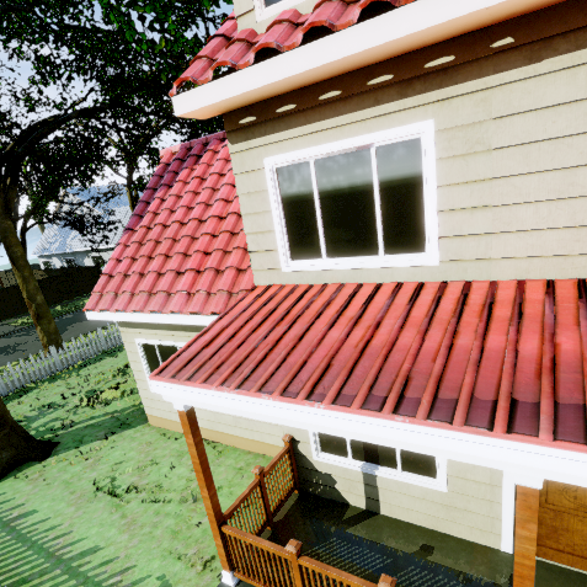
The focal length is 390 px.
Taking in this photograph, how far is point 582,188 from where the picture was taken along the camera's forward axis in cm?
343

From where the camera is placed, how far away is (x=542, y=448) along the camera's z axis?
86.3 inches

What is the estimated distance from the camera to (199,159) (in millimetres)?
9813

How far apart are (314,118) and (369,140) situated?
2.27 ft

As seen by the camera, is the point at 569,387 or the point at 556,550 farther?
the point at 556,550

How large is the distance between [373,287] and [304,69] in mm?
2273

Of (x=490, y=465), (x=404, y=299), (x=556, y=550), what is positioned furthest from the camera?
(x=556, y=550)

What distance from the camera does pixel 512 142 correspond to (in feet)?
11.8

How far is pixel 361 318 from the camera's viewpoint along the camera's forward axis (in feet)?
13.1

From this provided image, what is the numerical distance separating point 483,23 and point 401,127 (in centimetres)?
96

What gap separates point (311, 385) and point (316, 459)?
10.9ft

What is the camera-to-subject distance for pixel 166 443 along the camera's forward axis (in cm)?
894

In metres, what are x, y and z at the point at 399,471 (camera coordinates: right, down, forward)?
(1.47, 2.48, 5.23)

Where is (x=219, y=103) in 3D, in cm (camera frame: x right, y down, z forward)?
(-82, -208, 460)

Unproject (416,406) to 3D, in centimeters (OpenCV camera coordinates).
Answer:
(87, 80, 270)

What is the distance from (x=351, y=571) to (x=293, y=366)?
322 cm

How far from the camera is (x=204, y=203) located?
8.56 meters

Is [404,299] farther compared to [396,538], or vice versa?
[396,538]

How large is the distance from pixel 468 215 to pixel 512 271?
0.69 m

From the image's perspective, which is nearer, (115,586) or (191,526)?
(115,586)

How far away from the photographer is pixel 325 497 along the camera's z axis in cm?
605

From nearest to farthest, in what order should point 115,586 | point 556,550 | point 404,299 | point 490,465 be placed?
point 490,465, point 404,299, point 556,550, point 115,586

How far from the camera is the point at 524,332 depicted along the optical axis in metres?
3.11
